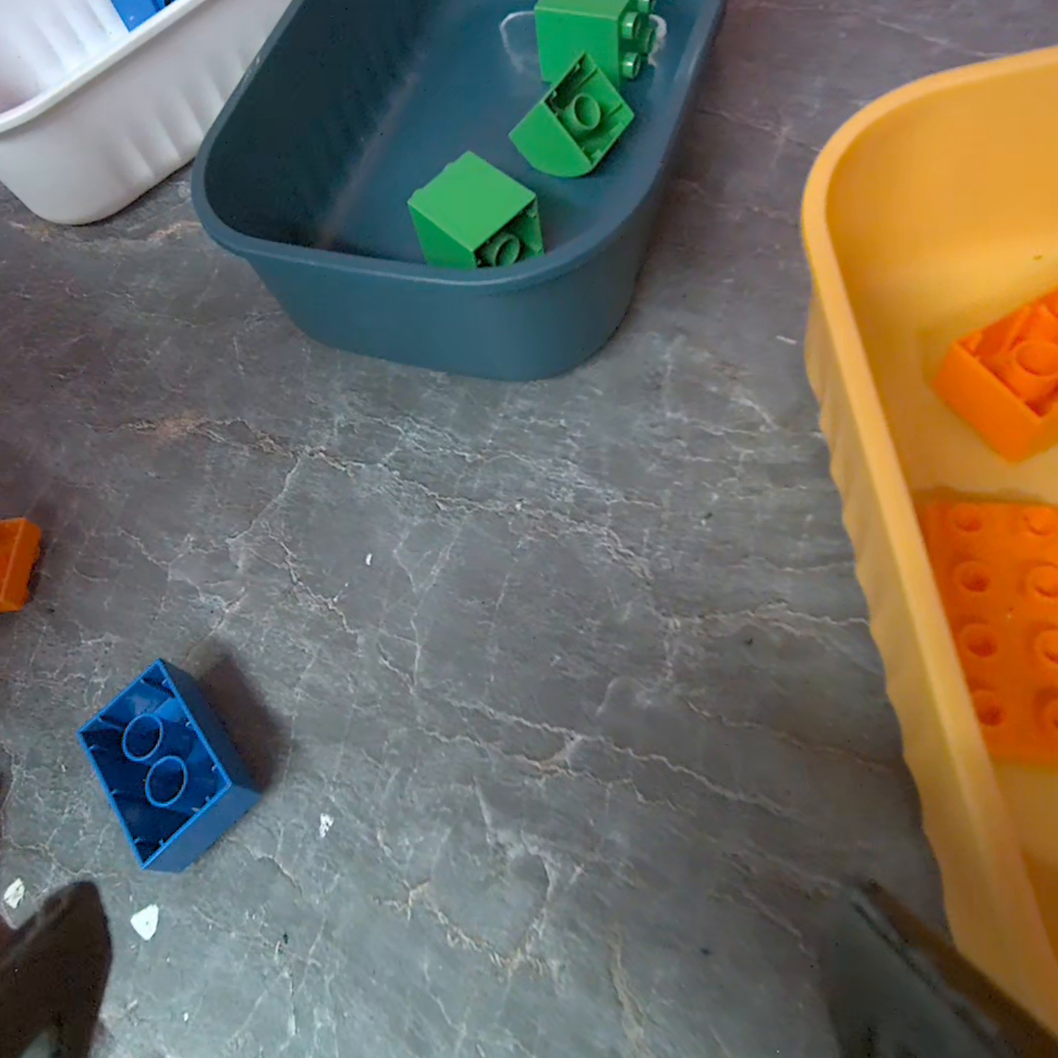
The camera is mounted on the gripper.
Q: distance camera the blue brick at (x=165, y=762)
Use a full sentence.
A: Seen from the camera, the blue brick at (x=165, y=762) lies at a depth of 21.6 centimeters.
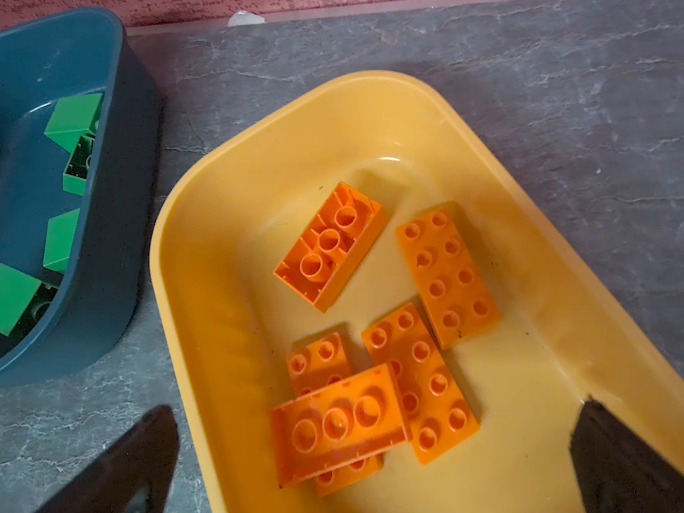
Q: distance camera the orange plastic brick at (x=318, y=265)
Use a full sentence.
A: Seen from the camera, the orange plastic brick at (x=318, y=265) lies at a depth of 23.2 centimeters.
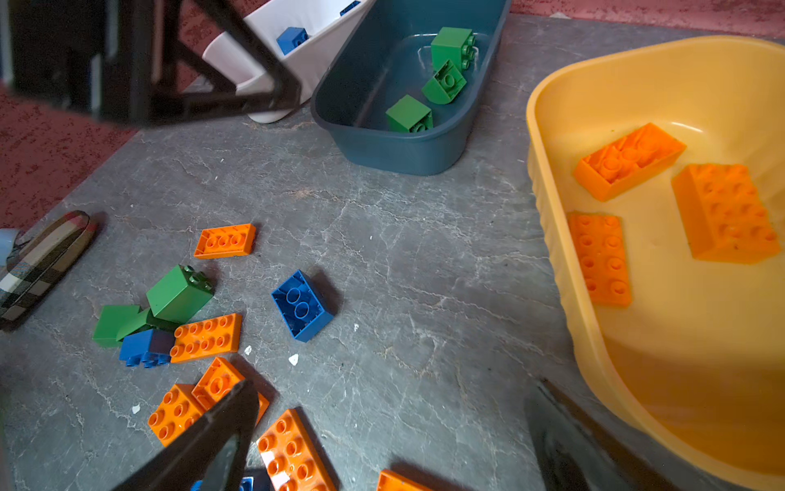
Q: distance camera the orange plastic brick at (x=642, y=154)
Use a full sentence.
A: Seen from the camera, the orange plastic brick at (x=642, y=154) lies at a depth of 21.5 centimeters.
